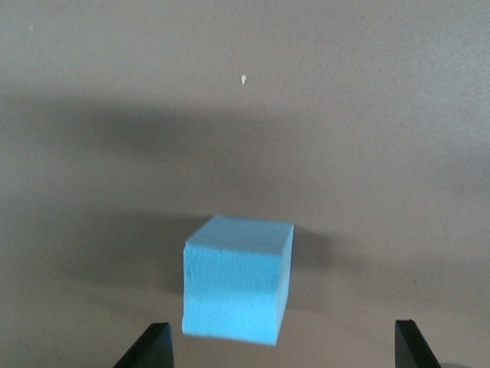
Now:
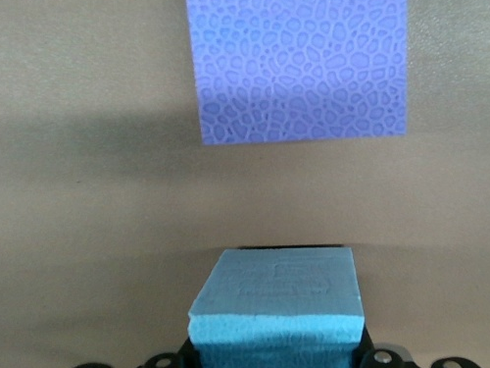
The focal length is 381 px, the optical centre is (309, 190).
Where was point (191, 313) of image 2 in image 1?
moved
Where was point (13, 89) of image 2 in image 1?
out of view
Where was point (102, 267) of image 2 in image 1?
out of view
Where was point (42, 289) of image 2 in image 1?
out of view
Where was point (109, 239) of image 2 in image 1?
out of view
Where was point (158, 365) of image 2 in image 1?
on the gripper
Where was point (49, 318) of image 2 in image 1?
out of view
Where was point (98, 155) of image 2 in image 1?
out of view
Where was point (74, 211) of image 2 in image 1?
out of view
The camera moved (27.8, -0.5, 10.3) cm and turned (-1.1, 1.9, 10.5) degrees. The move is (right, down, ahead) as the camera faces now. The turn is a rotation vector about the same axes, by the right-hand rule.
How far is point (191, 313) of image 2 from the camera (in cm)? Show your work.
In image 1: it moved, so can't triangulate
Estimated depth ≈ 12.6 cm
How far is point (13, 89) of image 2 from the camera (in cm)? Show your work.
In image 1: out of view, so can't triangulate
Estimated depth ≈ 15.8 cm
